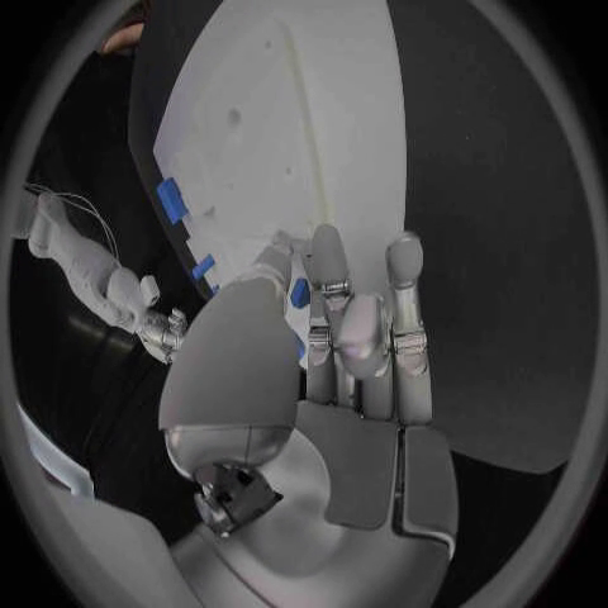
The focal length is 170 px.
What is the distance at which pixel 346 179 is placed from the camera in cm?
8.7

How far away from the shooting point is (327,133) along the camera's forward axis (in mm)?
76

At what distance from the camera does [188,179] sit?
0.521 feet

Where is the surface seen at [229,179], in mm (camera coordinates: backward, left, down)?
(-130, 68, -89)

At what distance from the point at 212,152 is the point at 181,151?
6.6 cm

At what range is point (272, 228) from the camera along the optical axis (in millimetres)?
135

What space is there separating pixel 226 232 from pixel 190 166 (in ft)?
0.257

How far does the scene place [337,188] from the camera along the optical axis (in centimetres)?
9.4

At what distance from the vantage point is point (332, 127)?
0.073 m

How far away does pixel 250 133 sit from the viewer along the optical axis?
3.63 inches

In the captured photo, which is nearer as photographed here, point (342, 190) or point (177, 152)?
point (342, 190)

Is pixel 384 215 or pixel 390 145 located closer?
pixel 390 145

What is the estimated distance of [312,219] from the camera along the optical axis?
10.9cm

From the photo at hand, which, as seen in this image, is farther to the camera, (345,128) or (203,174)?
(203,174)

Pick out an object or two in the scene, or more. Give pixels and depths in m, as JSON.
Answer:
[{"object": "board", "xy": [293, 114], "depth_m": 0.074}]

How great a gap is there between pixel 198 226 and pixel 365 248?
26.9 cm

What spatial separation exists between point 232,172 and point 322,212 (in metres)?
0.086

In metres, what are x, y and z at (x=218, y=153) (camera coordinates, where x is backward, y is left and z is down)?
(-0.117, 0.076, -0.104)
